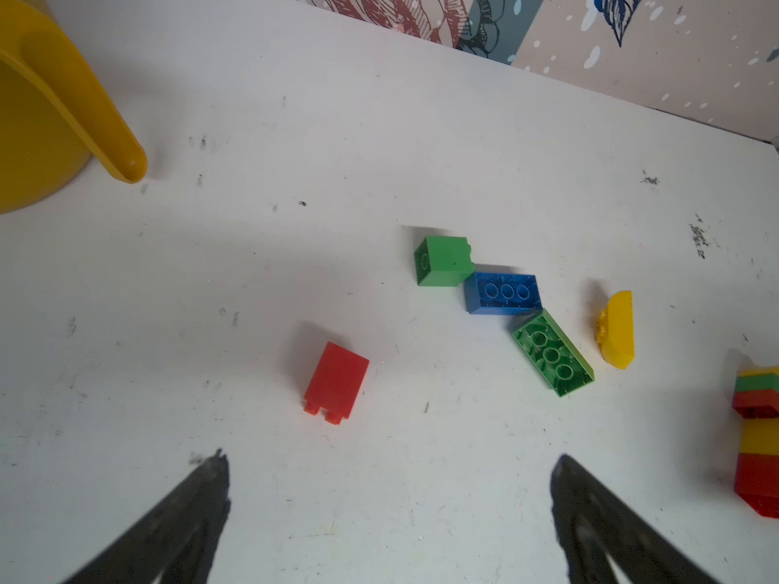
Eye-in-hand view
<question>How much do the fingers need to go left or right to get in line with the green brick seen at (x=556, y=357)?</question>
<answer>Right: 144 millimeters</answer>
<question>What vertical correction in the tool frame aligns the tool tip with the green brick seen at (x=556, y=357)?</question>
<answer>Down: 89 millimeters</answer>
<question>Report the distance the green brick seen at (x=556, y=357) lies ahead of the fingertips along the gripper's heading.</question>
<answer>About 160 millimeters</answer>
